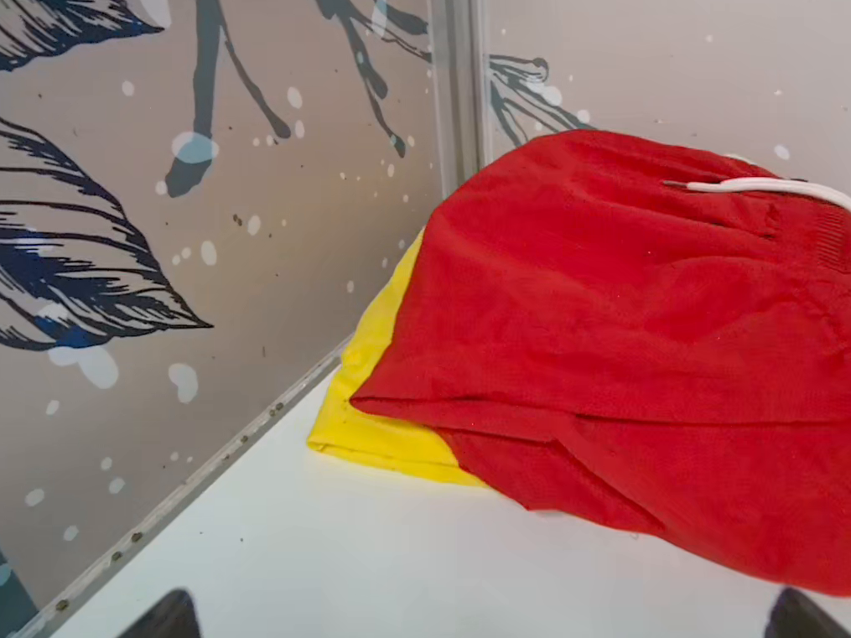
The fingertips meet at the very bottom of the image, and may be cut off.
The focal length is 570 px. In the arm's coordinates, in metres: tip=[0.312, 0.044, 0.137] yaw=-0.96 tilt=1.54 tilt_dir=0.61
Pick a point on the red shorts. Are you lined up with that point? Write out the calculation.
Red shorts: pixel (680, 367)
Where the gripper would land if lowered vertically: below the picture
Error right in the picture ≈ 0.089 m
Error up in the picture ≈ 0.144 m
Picture right, in the arm's axes = (cos(yaw), sin(yaw)) = (cos(-0.96), sin(-0.96)) = (0.574, -0.819)
Picture up, in the arm's axes = (-sin(yaw), cos(yaw)) = (0.819, 0.574)
Move = error right · picture right + error up · picture up = 0.089 · (0.574, -0.819) + 0.144 · (0.819, 0.574) = (0.169, 0.010) m
Goal = tip + move = (0.312, 0.044) + (0.169, 0.010) = (0.481, 0.054) m
Length of the move = √(0.169² + 0.010²) = 0.169 m
Lined up (within 0.02 m)? 0.169 ≥ 0.02, so no
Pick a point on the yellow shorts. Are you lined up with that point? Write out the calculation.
Yellow shorts: pixel (396, 447)
Where the gripper would land if lowered vertically: below the picture
Error right in the picture ≈ -0.043 m
Error up in the picture ≈ 0.163 m
Picture right, in the arm's axes = (cos(yaw), sin(yaw)) = (cos(-0.96), sin(-0.96)) = (0.574, -0.819)
Picture up, in the arm's axes = (-sin(yaw), cos(yaw)) = (0.819, 0.574)
Move = error right · picture right + error up · picture up = -0.043 · (0.574, -0.819) + 0.163 · (0.819, 0.574) = (0.109, 0.129) m
Goal = tip + move = (0.312, 0.044) + (0.109, 0.129) = (0.421, 0.173) m
Length of the move = √(0.109² + 0.129²) = 0.169 m
Lined up (within 0.02 m)? 0.169 ≥ 0.02, so no
